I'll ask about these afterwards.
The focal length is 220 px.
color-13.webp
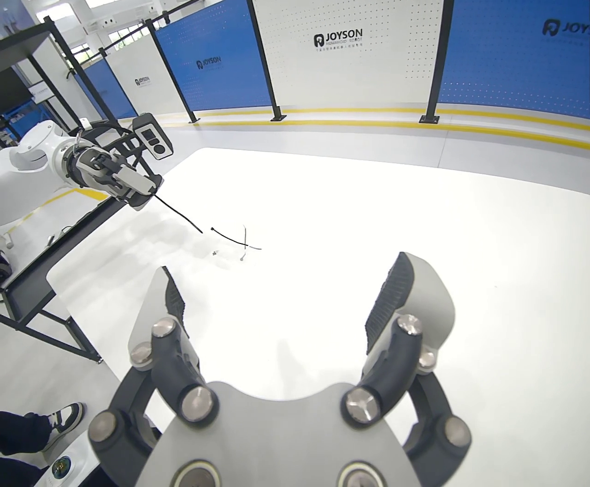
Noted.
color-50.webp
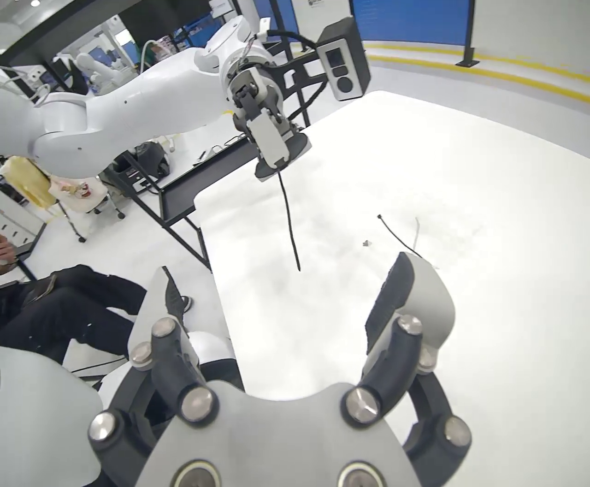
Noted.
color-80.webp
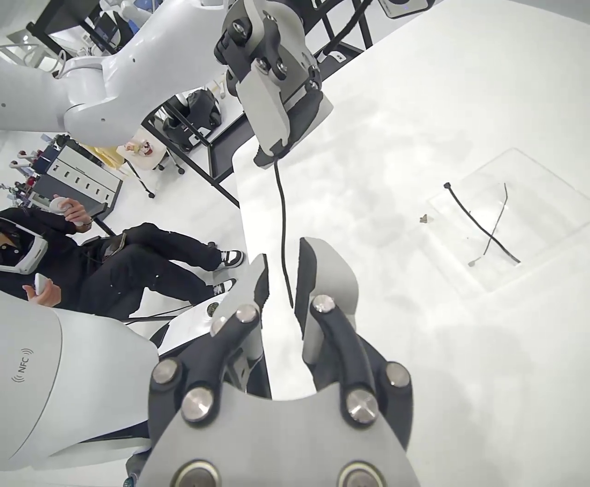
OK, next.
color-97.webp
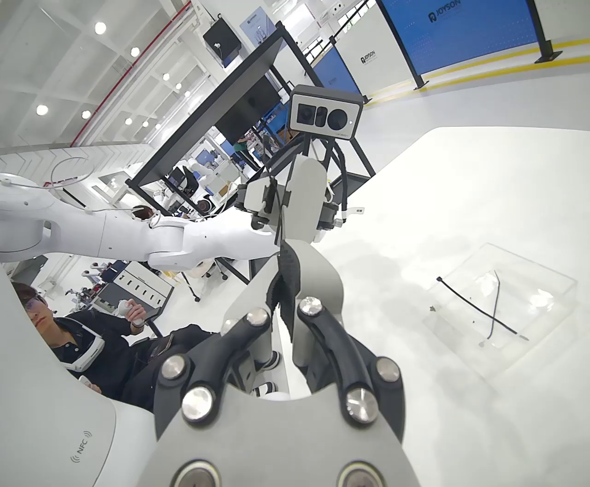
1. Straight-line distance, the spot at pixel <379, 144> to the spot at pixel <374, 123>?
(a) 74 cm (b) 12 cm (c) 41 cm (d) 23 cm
(a)
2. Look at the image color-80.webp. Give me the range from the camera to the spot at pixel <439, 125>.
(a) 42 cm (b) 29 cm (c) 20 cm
(b)
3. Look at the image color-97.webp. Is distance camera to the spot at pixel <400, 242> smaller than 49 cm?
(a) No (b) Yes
(b)
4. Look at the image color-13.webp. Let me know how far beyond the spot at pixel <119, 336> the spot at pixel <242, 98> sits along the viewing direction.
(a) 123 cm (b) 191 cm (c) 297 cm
(b)
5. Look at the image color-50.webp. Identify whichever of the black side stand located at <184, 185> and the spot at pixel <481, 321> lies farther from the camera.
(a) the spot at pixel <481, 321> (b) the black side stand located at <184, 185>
(b)
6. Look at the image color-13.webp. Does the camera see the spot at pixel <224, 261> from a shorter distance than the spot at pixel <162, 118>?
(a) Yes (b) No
(a)
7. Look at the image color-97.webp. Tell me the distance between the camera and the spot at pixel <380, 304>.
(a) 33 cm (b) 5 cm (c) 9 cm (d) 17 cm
(a)
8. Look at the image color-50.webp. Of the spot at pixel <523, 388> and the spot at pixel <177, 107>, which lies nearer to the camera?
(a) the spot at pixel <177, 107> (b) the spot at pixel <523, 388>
(b)
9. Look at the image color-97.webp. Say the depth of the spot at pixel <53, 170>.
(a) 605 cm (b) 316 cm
(b)
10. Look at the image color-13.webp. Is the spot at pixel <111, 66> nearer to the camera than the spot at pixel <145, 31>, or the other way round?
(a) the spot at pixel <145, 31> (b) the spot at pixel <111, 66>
(a)
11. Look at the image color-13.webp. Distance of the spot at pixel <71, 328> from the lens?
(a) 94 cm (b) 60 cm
(a)
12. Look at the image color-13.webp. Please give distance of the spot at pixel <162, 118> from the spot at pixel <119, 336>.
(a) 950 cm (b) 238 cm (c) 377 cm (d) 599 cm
(c)
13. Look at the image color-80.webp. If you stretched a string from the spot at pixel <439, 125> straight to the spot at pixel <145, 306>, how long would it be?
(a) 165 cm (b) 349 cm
(a)
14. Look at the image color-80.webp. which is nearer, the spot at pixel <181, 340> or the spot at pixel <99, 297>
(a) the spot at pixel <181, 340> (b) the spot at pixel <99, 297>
(a)
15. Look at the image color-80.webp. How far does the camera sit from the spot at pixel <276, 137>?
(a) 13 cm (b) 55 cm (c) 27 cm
(a)
